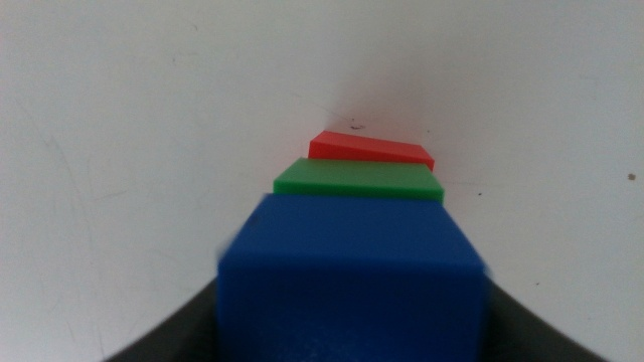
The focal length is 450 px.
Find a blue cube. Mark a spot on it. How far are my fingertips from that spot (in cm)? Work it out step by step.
Where the fingertips would meet: pixel (343, 305), depth ~ 11.9 cm
Blue cube: pixel (352, 280), depth ~ 8.0 cm
Ahead = object depth - fingertip depth = 8.0 - 11.9 = -3.9 cm
Right of the fingertips ~ -0.1 cm
Down from the fingertips ~ -1.5 cm
Total distance = sqrt(ahead**2 + right**2 + down**2) = sqrt((-3.9)**2 + (-0.1)**2 + (-1.5)**2) = 4.2 cm
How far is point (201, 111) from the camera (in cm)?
22.9
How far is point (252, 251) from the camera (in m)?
0.083
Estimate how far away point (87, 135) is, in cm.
23.8
